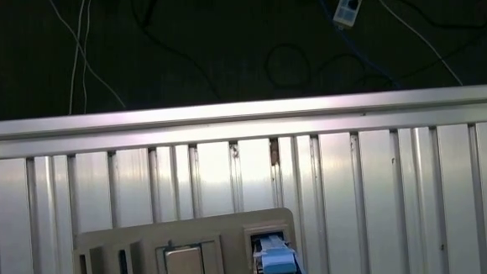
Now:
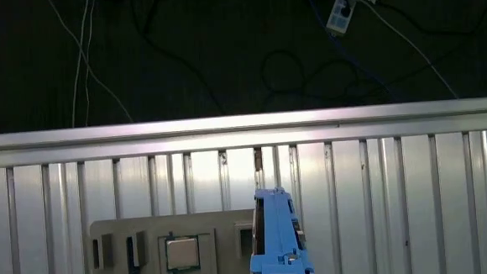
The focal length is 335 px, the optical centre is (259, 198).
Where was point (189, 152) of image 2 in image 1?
[195, 143]
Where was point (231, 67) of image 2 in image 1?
[234, 62]
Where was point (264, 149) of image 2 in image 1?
[281, 140]
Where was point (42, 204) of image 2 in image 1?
[27, 203]
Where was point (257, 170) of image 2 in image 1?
[273, 164]
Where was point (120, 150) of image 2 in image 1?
[116, 141]
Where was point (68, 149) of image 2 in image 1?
[57, 140]
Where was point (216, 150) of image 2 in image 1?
[226, 141]
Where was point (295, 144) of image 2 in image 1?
[317, 134]
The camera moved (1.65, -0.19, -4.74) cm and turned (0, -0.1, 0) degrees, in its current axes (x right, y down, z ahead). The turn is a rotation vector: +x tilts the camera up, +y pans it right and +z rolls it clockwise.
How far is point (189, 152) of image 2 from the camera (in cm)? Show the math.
In image 1: (195, 143)
Lens distortion: small
Without the rotation = (195, 143) rotated by (0, 0.1, 0) degrees = (196, 143)
Disparity in y = 143 − 152 = -9 px, too small to triangulate
Depth by eye ≈ 37.7 cm
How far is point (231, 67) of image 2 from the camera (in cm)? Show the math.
In image 1: (234, 62)
Lens distortion: small
Without the rotation = (234, 62) rotated by (0, 0.1, 0) degrees = (235, 62)
Disparity in y = 62 − 67 = -5 px, too small to triangulate
Depth by eye ≈ 121.4 cm
